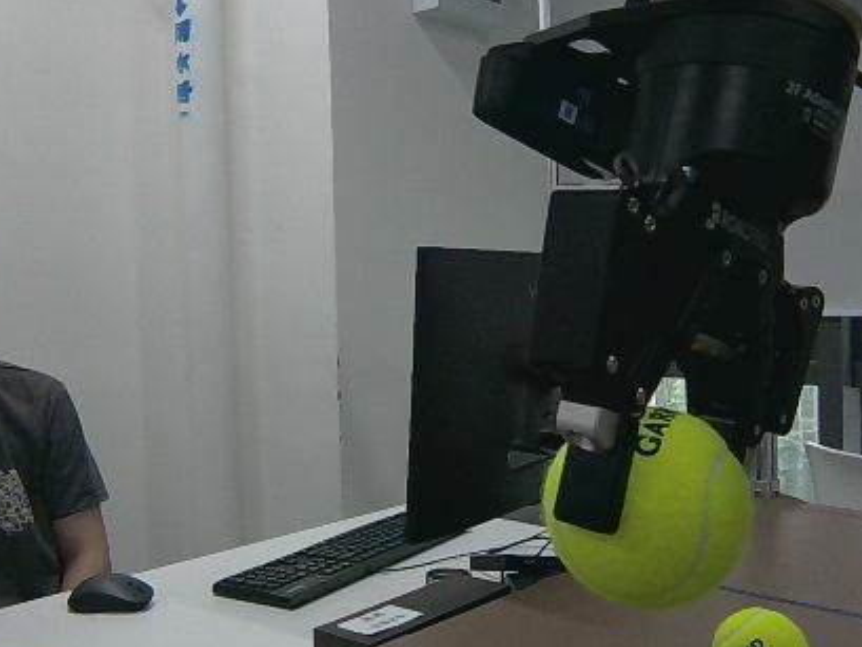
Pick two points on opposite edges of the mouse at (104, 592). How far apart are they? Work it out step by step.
Actual size ~ 10.2 cm
Opposite edges: (70, 592), (152, 592)
Apparent size = 152 - 70 = 82 px
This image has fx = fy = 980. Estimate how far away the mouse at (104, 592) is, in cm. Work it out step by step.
Distance from the camera = focal length * actual size / apparent size = 980 * 10.2 / 82 = 121.9 cm
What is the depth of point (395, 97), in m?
2.55
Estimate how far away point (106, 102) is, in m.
2.59
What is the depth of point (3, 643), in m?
1.12
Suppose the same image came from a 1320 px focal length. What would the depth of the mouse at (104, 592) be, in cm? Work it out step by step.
Distance from the camera = focal length * actual size / apparent size = 1320 * 10.2 / 82 = 164.2 cm
